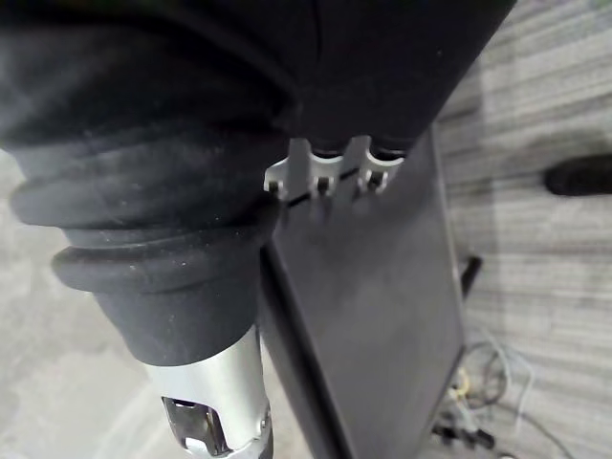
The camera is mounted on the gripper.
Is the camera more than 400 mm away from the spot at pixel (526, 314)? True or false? True
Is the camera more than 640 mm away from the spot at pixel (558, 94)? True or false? False
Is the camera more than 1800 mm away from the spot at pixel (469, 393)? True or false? False
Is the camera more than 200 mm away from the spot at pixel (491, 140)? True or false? True
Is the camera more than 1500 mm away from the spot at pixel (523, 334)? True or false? False
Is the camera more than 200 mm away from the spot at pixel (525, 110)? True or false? True
